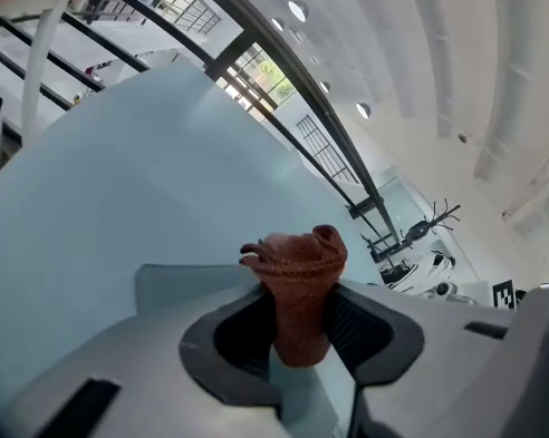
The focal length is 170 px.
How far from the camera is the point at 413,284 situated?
74.9 cm

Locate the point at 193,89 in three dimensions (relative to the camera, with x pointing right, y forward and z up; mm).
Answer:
(-188, 294, 277)

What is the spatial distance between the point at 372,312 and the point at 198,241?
0.150 m

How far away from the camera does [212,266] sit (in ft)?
0.474

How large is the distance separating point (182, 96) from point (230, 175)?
18.8 centimetres

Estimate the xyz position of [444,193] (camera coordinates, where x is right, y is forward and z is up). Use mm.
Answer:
(4428, 3074, 552)

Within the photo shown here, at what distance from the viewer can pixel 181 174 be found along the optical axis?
0.179 m

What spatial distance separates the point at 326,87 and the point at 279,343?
8010mm

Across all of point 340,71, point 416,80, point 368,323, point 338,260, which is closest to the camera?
point 368,323

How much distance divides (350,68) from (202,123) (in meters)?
6.555

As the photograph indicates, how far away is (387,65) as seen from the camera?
8.736 ft

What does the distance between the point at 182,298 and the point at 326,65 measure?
752.1 centimetres

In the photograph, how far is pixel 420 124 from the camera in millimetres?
3366

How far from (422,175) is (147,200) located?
216.49 inches

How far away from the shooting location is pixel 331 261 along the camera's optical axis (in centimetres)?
9.1

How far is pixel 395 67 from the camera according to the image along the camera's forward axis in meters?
2.518

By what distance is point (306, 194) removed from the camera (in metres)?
0.524

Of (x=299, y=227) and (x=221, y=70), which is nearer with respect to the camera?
(x=299, y=227)

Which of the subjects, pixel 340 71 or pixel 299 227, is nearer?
pixel 299 227

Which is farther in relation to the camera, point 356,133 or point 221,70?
point 356,133

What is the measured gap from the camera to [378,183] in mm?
5187

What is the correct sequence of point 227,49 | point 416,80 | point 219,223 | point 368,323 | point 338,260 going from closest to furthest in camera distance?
1. point 368,323
2. point 338,260
3. point 219,223
4. point 227,49
5. point 416,80

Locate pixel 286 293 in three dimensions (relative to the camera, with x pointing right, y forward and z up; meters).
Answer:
(0.006, 0.095, -0.043)
